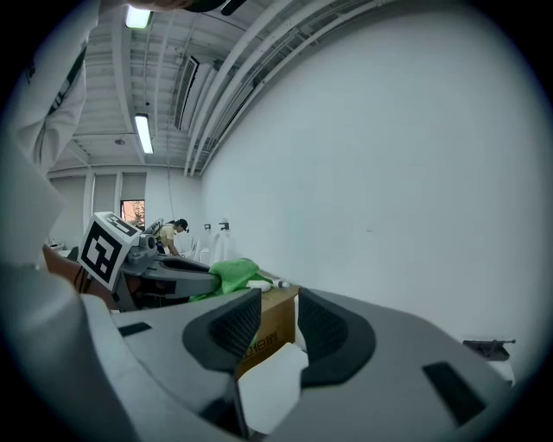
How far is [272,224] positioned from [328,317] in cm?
100.4

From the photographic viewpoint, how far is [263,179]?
3.722ft

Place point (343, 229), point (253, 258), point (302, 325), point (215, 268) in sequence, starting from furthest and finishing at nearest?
point (253, 258) > point (343, 229) > point (215, 268) > point (302, 325)

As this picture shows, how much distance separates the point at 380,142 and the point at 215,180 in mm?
2514

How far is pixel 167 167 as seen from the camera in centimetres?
287.2

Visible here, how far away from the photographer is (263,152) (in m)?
1.134

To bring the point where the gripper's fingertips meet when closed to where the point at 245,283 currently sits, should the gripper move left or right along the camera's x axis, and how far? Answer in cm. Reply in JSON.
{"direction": "left", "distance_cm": 3.5}

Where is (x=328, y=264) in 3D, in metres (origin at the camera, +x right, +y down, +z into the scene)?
(0.290, 0.235, 0.700)

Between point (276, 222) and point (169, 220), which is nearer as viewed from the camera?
point (276, 222)

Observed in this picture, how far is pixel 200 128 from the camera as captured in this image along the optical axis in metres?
1.676

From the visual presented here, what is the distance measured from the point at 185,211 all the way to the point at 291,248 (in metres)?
3.540

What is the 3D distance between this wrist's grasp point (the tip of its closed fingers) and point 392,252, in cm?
62.0

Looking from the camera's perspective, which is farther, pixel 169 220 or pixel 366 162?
pixel 169 220

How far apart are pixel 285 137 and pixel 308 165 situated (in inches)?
14.09

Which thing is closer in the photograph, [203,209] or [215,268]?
[215,268]

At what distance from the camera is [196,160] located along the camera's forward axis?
2482mm

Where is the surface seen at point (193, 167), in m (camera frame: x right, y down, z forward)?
(-2.143, -1.425, 2.840)

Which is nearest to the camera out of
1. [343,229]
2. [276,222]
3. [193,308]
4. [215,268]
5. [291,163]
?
[193,308]

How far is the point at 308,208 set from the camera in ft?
2.610

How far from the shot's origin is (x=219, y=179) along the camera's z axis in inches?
82.16

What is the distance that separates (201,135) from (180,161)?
1.664 m

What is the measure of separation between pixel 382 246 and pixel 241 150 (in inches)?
66.22

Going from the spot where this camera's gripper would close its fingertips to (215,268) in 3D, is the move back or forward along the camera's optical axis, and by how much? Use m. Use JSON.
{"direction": "forward", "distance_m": 0.065}

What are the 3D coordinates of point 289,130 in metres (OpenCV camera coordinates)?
(0.085, -0.717, 0.877)

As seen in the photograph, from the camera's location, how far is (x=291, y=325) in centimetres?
74.6

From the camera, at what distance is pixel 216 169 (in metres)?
2.252

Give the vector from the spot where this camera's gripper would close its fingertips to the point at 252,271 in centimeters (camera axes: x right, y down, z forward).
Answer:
(-2.6, 1.0, 5.7)
